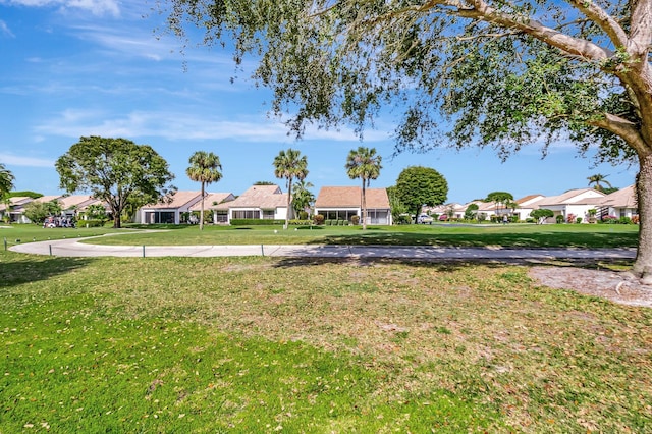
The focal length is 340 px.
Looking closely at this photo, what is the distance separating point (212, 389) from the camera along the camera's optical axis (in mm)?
3885

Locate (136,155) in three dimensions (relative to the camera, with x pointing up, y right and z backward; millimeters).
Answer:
(8506, -26221, -46625)

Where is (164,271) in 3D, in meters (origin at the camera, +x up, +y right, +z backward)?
(-1.86, -5.51, -11.52)

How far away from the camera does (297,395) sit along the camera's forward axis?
3760 mm

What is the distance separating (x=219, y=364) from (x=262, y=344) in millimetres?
788

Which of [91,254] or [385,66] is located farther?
[91,254]

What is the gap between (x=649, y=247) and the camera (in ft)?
27.3

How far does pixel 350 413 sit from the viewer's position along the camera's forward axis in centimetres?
344

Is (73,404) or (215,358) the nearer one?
(73,404)

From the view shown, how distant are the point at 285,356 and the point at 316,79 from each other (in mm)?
7652

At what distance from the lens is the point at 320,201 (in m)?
57.5

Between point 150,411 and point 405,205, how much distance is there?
68.1 meters

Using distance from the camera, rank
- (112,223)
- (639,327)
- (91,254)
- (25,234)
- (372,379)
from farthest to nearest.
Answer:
(112,223) → (25,234) → (91,254) → (639,327) → (372,379)

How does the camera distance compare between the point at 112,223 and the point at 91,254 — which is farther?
the point at 112,223

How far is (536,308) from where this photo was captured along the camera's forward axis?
680 cm

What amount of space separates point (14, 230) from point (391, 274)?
47354 mm

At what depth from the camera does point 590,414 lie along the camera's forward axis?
3395mm

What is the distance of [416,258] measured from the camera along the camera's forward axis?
13562mm

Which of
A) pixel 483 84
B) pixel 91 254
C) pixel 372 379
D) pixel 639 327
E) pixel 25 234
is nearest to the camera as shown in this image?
pixel 372 379

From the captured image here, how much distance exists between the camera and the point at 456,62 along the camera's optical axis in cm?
895

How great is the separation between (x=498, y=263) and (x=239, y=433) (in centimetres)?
1133

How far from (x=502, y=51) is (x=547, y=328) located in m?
7.67

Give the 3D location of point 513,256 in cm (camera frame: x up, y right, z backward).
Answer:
(-161, 769, -1383)
